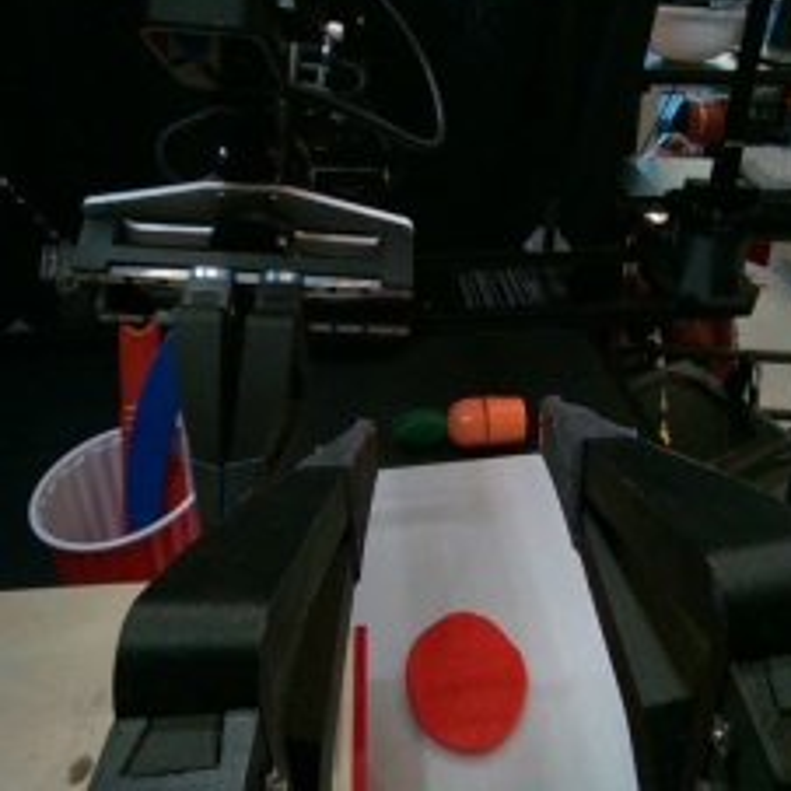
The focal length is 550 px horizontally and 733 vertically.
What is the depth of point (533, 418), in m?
0.58
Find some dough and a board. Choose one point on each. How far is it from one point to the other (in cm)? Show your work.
Dough: pixel (463, 677), depth ~ 34.7 cm
Board: pixel (526, 579), depth ~ 41.8 cm
Gap across the image ~ 5.6 cm
Depth gap = 41.8 - 34.7 = 7.1 cm
Distance = sqrt(gap across the image**2 + depth gap**2) = sqrt(5.6**2 + 7.1**2) = 9.0 cm
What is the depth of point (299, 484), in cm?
10.6
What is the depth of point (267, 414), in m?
0.22
